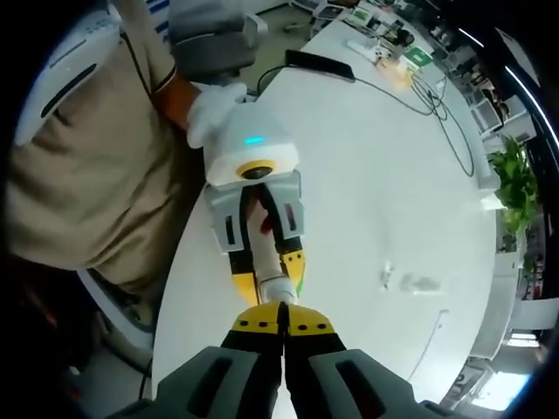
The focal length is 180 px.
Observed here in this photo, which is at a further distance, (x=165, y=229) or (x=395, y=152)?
(x=395, y=152)

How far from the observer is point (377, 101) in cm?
33.7

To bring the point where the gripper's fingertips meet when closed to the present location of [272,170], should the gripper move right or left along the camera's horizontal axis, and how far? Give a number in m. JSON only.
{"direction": "left", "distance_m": 0.022}

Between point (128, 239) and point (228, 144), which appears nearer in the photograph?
point (228, 144)

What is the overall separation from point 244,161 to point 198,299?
184 mm

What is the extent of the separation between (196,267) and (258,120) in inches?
7.20

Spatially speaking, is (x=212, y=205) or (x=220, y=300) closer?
(x=212, y=205)

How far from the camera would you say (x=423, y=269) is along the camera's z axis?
0.293 metres

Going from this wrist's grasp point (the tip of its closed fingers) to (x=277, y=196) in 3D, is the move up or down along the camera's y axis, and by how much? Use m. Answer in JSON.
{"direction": "up", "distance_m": 0.073}

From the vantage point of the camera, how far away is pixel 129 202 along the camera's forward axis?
0.604ft

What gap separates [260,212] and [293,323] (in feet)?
0.540

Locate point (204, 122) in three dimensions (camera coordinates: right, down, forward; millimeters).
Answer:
(-56, -64, 107)

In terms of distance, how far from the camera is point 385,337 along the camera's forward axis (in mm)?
251

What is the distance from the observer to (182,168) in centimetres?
25.8

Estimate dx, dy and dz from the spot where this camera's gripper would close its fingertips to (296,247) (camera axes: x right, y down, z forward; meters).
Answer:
(-0.002, -0.025, 0.049)

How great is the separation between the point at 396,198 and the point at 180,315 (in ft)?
1.277

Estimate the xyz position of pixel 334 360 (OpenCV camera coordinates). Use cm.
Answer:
(1.6, 5.1, 4.9)

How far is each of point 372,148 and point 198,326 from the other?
1.305 ft

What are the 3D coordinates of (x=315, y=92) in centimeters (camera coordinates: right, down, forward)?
(5.4, -23.2, 29.3)

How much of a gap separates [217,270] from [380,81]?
57.8 centimetres

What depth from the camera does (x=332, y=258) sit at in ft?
0.816

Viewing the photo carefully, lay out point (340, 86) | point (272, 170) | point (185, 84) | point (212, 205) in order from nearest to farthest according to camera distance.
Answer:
point (272, 170) → point (212, 205) → point (185, 84) → point (340, 86)

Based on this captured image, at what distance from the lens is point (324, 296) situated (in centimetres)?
23.8

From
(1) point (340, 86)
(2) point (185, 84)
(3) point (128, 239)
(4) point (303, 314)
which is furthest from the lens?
(1) point (340, 86)

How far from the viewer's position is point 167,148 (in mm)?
235

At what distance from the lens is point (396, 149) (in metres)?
0.320

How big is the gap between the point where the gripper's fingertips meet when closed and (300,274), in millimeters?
46
